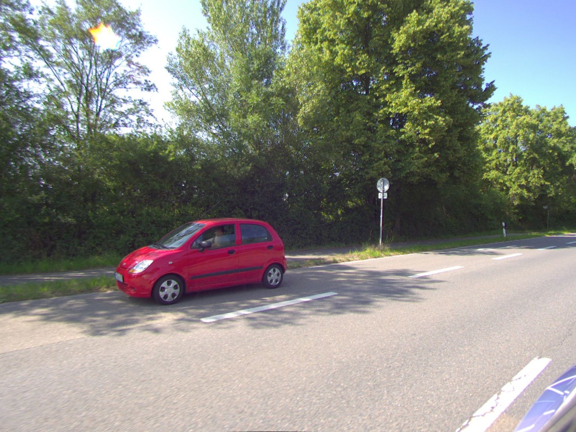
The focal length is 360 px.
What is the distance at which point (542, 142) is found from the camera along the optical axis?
37.9 meters

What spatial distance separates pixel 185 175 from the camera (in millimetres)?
14657

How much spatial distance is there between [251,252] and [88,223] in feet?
25.5

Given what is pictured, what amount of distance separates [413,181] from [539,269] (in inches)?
382

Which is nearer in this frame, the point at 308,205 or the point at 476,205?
the point at 308,205

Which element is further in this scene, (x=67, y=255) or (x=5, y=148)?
(x=5, y=148)

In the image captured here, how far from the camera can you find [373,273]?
9.84 m

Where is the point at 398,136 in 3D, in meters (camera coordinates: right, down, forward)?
(5.80, -4.02, 19.09)

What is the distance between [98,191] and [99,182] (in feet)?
0.99

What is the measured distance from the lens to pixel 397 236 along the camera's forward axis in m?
22.3

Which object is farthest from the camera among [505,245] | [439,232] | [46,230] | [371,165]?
[439,232]

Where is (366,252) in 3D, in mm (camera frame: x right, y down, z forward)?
(3047, 1376, 14164)

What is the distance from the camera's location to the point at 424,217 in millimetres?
26303

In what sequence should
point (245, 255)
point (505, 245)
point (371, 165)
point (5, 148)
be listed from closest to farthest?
point (245, 255) → point (5, 148) → point (371, 165) → point (505, 245)

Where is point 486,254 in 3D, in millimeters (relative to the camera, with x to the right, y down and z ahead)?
(8075, 1503, 14986)

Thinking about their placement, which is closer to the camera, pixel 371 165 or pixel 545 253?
pixel 545 253

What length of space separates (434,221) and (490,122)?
69.2ft

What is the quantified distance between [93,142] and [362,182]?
1224 centimetres

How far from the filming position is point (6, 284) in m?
7.91

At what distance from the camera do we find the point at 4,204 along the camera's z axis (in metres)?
10.7

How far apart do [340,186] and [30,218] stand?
15205 millimetres

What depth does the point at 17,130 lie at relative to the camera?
13.7 meters

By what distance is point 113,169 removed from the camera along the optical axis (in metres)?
13.1
